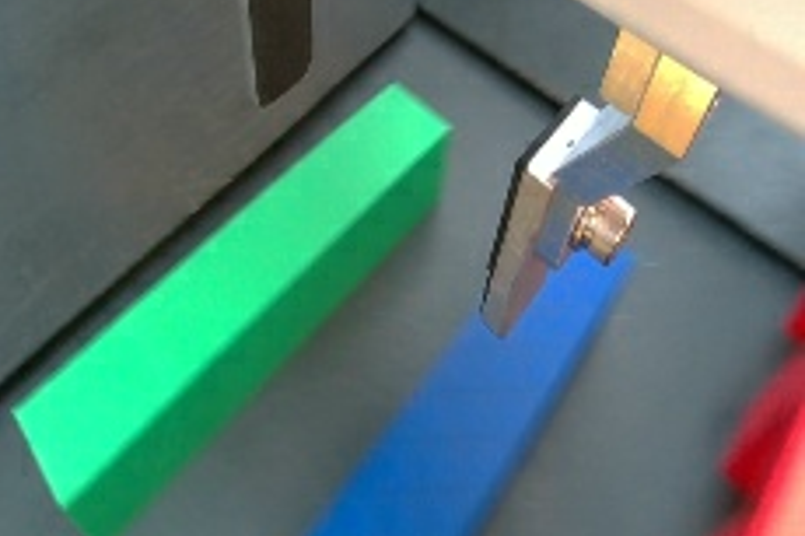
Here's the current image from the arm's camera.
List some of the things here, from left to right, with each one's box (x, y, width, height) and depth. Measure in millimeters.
1. red block: [721, 354, 84, 143]; 200 mm
2. red block: [788, 294, 17, 49]; 247 mm

